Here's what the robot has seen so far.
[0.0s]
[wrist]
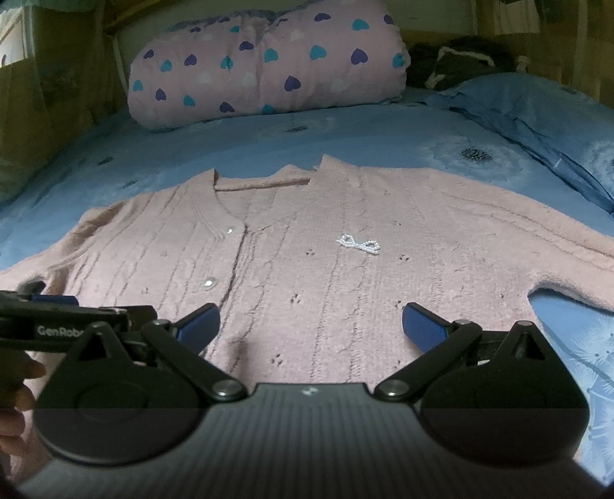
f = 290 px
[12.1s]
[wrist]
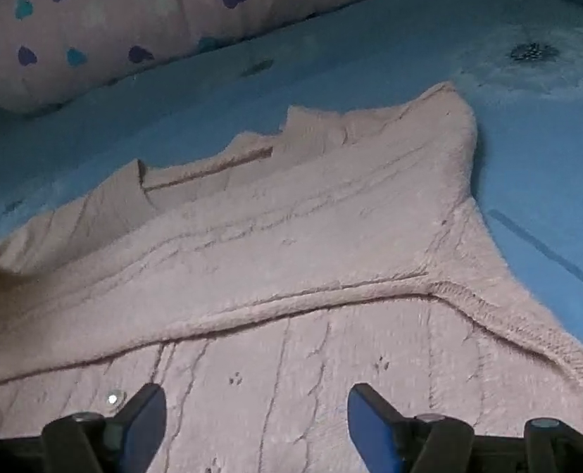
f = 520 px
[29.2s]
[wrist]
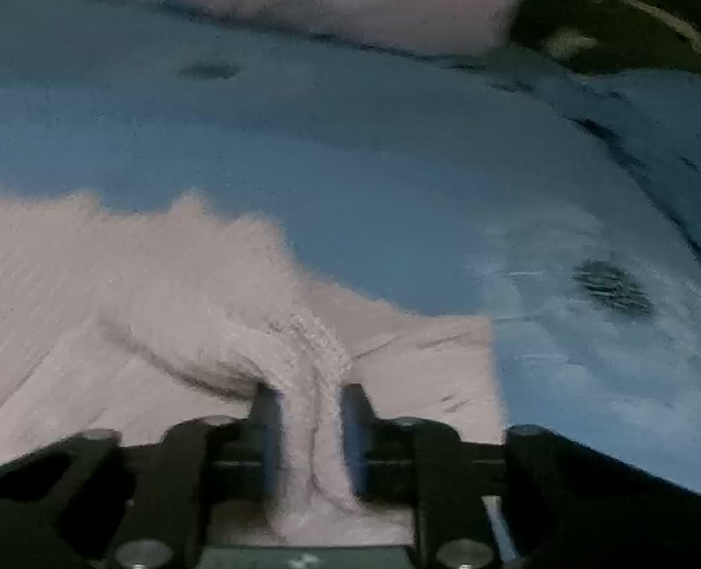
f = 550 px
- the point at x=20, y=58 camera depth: 14.7 inches.
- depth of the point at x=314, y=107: 16.0 inches.
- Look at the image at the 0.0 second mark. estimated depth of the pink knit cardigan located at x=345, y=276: 7.8 inches.
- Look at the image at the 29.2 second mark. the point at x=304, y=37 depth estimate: 22.5 inches.
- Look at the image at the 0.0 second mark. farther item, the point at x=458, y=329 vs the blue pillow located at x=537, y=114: The blue pillow located at x=537, y=114.
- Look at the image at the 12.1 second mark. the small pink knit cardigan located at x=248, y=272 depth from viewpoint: 11.1 inches.
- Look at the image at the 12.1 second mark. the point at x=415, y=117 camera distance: 14.0 inches.
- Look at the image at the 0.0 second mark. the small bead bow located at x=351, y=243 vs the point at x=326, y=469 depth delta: 7.6 inches.
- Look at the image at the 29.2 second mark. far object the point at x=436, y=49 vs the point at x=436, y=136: The point at x=436, y=49.
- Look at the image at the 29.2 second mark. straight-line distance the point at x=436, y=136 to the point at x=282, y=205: 7.2 inches.
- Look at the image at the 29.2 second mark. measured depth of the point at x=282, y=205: 10.7 inches.
